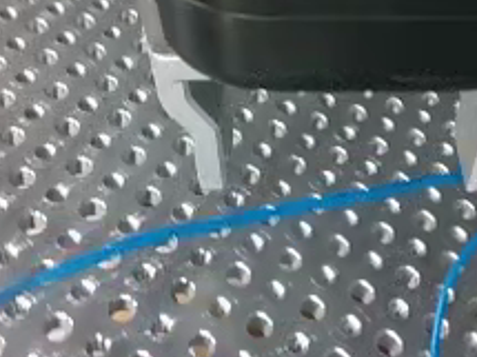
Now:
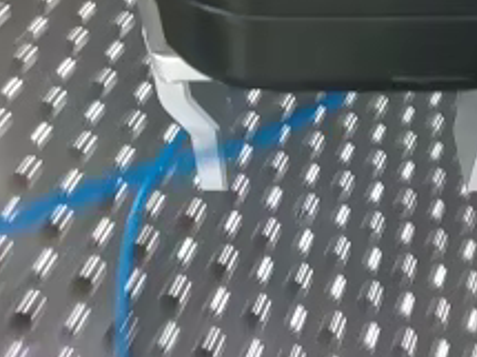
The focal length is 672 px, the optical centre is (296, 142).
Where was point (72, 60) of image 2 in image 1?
[378, 157]
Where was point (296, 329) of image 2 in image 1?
out of view
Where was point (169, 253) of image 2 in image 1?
[459, 339]
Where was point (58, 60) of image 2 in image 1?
[368, 156]
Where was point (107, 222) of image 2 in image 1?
[404, 299]
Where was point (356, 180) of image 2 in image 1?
out of view
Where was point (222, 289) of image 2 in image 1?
out of view
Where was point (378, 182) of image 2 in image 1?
out of view
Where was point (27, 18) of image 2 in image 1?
[345, 120]
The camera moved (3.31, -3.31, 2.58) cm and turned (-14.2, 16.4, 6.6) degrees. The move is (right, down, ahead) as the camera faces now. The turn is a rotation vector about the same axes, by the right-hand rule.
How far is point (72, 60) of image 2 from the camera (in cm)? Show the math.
Match in image 1: (378, 157)
Lens distortion: small
Without the rotation = (378, 157) rotated by (14.2, -16.4, -6.6) degrees = (174, -12)
Shift in x = 174 - 72 = 102 px
Pixels from centre = 174 - 296 = -122 px
Depth = (focal length * move right - pixels from centre * move ahead) / shift = (672 * 3.31 - (-122) * 2.58) / 102 = (2224.32 - (-314.76)) / 102 = 2539.08 / 102 = 24.9 cm
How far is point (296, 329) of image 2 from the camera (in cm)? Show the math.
Match in image 1: out of view, so can't triangulate
Estimated depth ~ 23.2 cm
